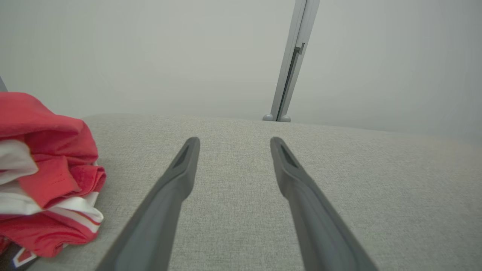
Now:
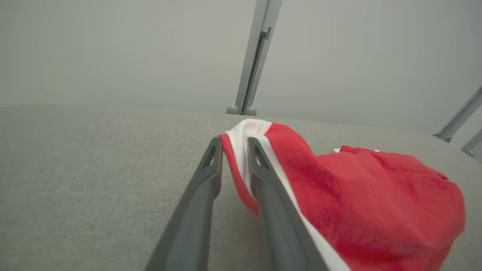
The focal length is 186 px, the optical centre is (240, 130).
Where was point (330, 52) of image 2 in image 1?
[363, 62]
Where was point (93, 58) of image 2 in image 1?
[154, 76]
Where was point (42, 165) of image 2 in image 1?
[138, 155]
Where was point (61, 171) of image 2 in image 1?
[153, 159]
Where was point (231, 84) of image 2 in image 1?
[267, 95]
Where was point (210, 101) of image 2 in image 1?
[248, 111]
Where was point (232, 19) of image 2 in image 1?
[269, 38]
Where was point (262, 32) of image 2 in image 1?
[296, 47]
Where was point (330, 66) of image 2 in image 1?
[363, 75]
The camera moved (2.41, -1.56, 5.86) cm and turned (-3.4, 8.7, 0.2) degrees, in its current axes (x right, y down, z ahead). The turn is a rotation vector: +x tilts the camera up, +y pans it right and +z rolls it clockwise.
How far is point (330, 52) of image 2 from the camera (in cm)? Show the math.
In image 1: (363, 62)
Lens distortion: small
Corrected for the turn = (363, 62) rotated by (3.4, -8.7, -0.2) degrees = (328, 55)
Disparity in y = 55 - 52 = 3 px, too small to triangulate
Estimated depth ≈ 59.1 cm
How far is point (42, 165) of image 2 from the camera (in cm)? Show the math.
In image 1: (138, 155)
Lens distortion: too large to triangulate
Estimated depth ≈ 19.0 cm
